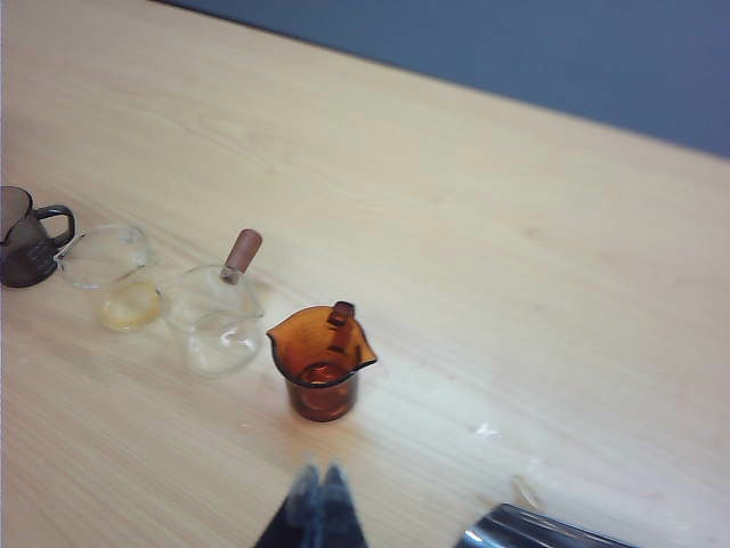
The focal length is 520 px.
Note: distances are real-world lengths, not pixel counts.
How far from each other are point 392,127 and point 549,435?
0.359 m

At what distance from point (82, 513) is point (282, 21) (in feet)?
1.960

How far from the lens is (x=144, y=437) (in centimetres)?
34.7

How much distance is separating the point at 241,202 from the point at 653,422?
0.384 m

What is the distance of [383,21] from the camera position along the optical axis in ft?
2.001

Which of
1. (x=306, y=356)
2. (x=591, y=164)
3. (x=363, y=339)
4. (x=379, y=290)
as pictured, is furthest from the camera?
(x=591, y=164)

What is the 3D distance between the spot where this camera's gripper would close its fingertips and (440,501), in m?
0.261

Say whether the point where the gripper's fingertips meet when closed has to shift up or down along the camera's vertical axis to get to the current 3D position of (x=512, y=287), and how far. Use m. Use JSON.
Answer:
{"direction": "up", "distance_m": 0.025}

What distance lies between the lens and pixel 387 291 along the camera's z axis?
16.93 inches

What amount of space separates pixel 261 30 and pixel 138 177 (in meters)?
0.309

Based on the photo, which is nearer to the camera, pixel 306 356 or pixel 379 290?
pixel 306 356

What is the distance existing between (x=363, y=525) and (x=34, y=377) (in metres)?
0.255

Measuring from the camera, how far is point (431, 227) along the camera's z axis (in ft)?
1.564

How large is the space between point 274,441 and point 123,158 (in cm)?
34.4

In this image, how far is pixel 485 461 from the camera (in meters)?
0.344

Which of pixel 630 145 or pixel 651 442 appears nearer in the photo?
pixel 651 442

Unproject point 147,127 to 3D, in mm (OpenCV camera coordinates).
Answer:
(-241, -156, 561)

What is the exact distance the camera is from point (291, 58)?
0.655 m

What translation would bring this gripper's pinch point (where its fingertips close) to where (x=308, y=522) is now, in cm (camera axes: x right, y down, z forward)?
(-0.1, 0.2, -1.5)

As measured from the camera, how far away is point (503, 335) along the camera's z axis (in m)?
0.406

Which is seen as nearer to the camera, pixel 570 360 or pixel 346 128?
pixel 570 360

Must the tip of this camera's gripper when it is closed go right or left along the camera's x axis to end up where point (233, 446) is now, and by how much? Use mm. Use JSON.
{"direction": "left", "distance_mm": 83}

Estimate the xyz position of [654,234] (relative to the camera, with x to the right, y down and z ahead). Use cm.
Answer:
(25.9, -3.5, 47.8)

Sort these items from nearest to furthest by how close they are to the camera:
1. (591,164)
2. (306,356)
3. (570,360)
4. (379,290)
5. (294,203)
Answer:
1. (306,356)
2. (570,360)
3. (379,290)
4. (294,203)
5. (591,164)

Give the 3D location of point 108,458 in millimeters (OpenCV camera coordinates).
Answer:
(-170, 121, 338)

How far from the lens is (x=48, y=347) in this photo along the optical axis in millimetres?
389

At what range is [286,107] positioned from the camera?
1.935ft
